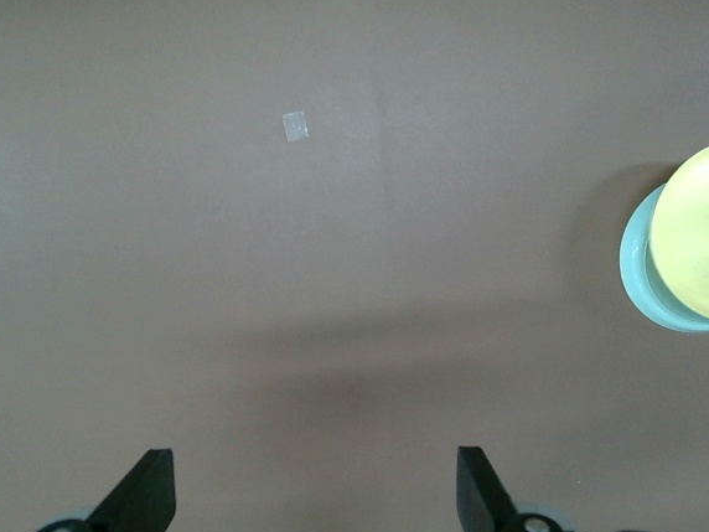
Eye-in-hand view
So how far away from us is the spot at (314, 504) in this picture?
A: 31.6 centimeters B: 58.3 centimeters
B: 58.3 centimeters
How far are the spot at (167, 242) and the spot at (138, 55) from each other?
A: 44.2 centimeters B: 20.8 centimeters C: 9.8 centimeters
B: 20.8 centimeters
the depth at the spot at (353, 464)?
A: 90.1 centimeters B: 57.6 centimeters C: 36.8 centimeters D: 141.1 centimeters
B: 57.6 centimeters
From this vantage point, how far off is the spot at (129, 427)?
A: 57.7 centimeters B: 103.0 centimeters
A: 57.7 centimeters
